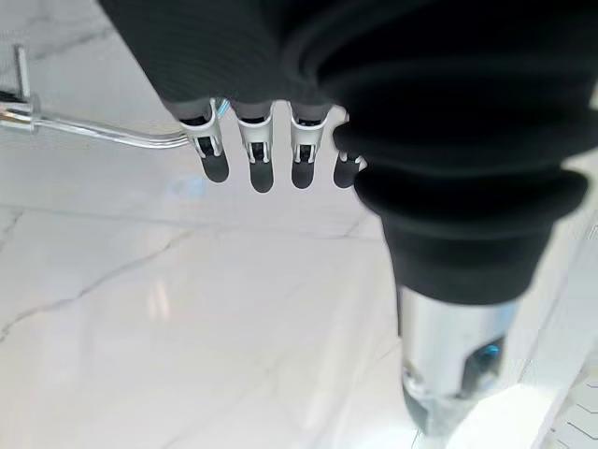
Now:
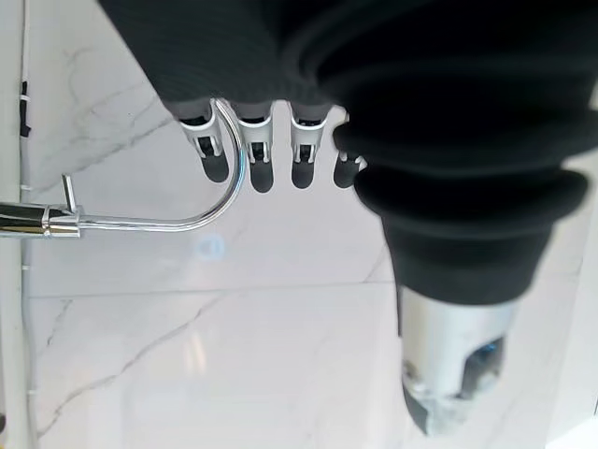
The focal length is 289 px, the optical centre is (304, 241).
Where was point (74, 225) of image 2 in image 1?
[26, 116]
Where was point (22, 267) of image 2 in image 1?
out of view
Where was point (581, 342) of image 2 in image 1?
[527, 322]
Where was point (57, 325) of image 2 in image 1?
[5, 238]
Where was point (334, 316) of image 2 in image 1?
[309, 268]
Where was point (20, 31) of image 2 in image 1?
out of view
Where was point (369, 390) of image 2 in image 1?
[331, 342]
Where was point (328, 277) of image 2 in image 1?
[308, 228]
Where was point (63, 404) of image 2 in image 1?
[10, 324]
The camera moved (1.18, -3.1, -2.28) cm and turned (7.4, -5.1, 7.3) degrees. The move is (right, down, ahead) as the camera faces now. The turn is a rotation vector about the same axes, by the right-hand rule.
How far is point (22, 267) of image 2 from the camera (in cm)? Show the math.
Same point in image 1: out of view, so can't triangulate
Depth ≈ 41.5 cm
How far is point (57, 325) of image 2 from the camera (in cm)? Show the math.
Same point in image 1: (5, 238)
Lens distortion: small
Without the rotation = (5, 238) rotated by (-7.4, 5.1, -7.3) degrees = (54, 308)
Parallax in y = 308 − 325 = -17 px
Pixels from centre = 308 − 241 = 67 px
Depth = (focal length × move down − pixels from centre × move ahead) ÷ parallax = (289 × (-3.1) − 67 × (-2.28)) ÷ (-17) = (-895.9 − (-152.76)) ÷ (-17) = -743.14 ÷ (-17) = 43.7 cm
